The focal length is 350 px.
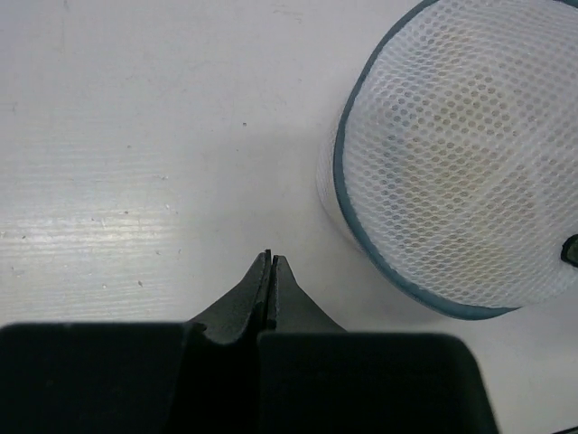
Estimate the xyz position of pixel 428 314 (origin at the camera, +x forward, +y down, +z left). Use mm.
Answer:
(293, 79, -117)

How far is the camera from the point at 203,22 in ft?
0.948

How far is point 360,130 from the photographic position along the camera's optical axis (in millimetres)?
158

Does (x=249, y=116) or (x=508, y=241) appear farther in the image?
(x=249, y=116)

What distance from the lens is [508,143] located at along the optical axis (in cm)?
15.3

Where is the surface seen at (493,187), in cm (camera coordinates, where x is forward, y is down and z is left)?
(15.6, -1.4, -9.2)

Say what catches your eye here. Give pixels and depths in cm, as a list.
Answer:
- laundry bag [452, 154]: 15.5 cm

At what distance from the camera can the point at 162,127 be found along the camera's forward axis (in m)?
0.266

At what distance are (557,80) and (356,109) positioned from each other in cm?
8.7

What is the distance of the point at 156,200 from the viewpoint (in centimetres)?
25.6

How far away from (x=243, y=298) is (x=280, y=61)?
257 millimetres

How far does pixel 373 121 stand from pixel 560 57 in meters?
0.086

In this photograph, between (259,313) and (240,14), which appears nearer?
(259,313)

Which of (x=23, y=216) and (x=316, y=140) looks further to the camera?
(x=316, y=140)

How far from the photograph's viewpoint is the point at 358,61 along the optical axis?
31.8 cm

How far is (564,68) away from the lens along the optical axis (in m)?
0.152

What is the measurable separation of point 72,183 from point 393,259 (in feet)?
0.717

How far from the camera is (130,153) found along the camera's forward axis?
25.7 cm
